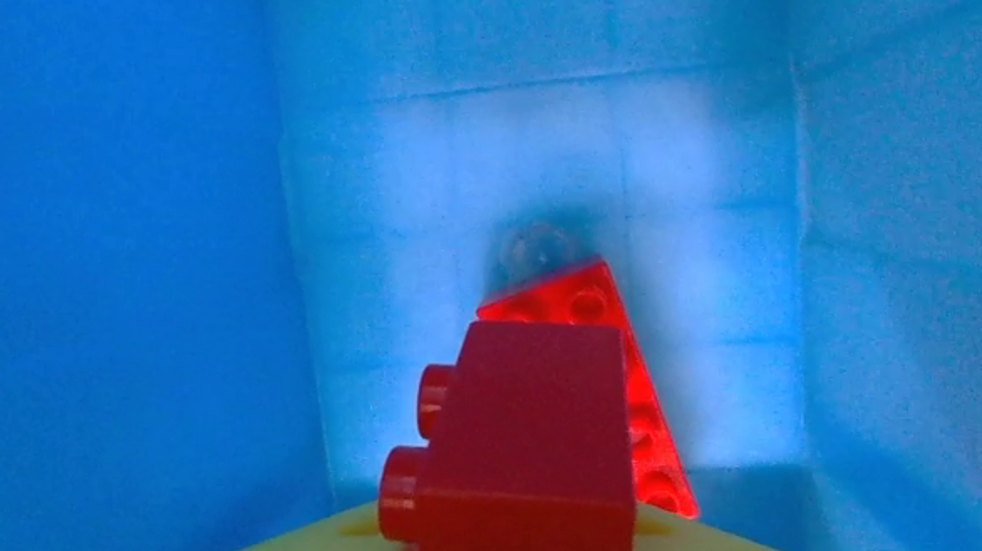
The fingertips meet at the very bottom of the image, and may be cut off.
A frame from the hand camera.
Is the gap between the fingertips and the red brick near (516, 496) smaller than 0.02 m?
No.
